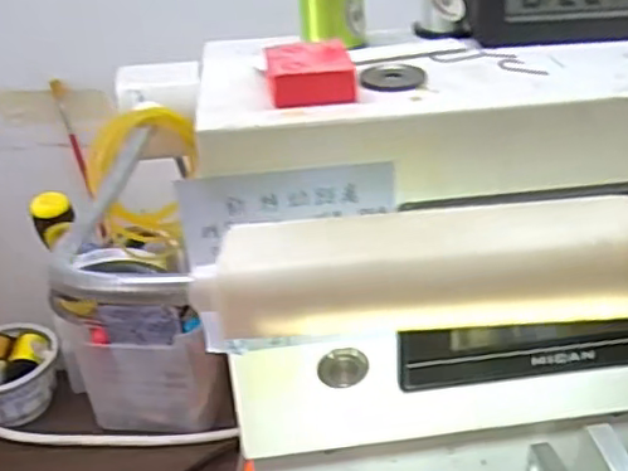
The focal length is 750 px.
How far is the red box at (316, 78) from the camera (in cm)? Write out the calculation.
Opposite edges: (265, 74), (356, 74)
Actual span ~ 3.2 cm
Span in the image = 356 - 265 = 91 px
Depth = focal length * actual span / span in the image = 750 * 3.2 / 91 = 26.4 cm
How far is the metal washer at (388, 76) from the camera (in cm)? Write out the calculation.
Opposite edges: (358, 78), (426, 78)
Actual span ~ 2.5 cm
Span in the image = 426 - 358 = 68 px
Depth = focal length * actual span / span in the image = 750 * 2.5 / 68 = 27.6 cm
